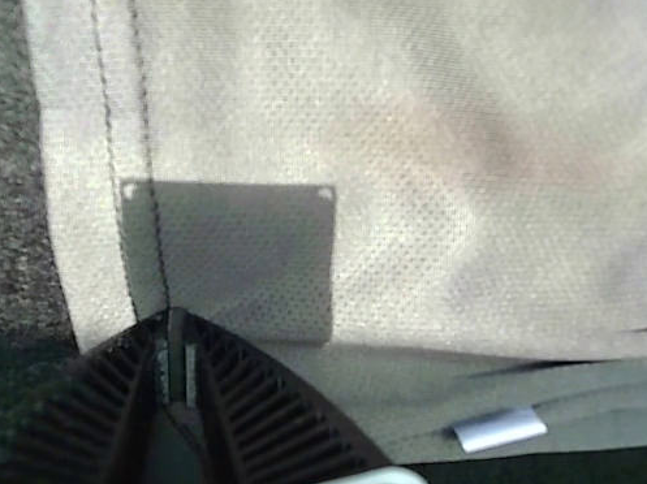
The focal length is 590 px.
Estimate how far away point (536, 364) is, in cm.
13.8
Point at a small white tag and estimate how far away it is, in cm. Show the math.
Pixel: (497, 430)
Endpoints: (458, 439), (539, 418)
Size in the image = sqrt((539 - 458)**2 + (439 - 418)**2) = 84 px
Actual size ~ 2.0 cm
Distance = focal length * actual size / size in the image = 590 * 2.0 / 84 = 14.0 cm
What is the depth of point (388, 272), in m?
0.123
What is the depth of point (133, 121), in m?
0.111
